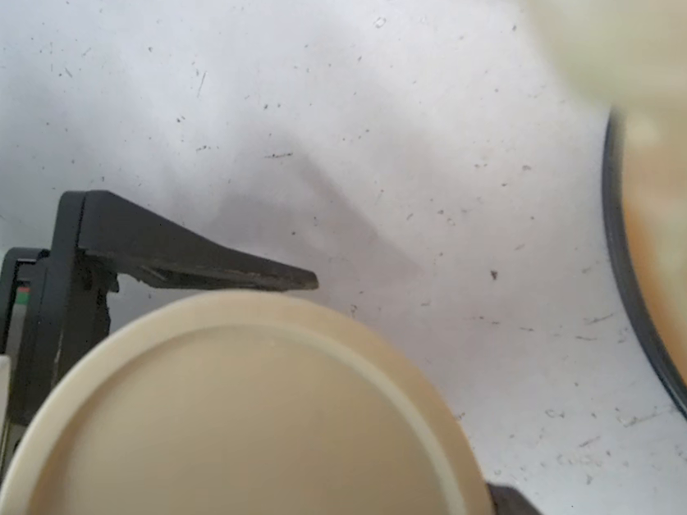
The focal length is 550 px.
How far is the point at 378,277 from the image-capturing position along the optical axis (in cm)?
22.5

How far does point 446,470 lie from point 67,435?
0.059 meters

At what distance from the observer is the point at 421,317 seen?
0.220 m

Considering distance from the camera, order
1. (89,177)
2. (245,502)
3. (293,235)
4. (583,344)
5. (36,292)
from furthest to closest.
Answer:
(89,177) → (293,235) → (583,344) → (36,292) → (245,502)

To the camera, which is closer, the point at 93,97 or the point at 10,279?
the point at 10,279

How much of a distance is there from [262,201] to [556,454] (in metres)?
0.138

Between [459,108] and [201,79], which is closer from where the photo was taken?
[459,108]

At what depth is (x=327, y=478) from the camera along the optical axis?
0.296 feet

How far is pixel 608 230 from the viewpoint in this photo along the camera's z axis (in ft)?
0.669

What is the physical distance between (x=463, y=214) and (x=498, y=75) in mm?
50

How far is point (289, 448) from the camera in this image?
90mm

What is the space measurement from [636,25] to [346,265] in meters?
0.126

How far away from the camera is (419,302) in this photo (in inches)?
8.67

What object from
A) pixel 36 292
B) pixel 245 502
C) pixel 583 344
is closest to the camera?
pixel 245 502

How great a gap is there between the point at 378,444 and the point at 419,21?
179mm

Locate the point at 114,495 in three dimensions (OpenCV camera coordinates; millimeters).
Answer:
(-37, 35, 86)

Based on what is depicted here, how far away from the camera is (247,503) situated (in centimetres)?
8.9

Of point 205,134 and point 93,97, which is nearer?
point 205,134

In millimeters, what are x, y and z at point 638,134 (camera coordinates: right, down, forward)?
(94, -39, 202)

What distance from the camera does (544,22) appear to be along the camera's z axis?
213 mm

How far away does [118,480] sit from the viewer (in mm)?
86

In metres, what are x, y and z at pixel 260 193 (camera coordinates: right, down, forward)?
(-0.038, -0.027, 0.241)

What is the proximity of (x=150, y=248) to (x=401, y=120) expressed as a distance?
0.112m
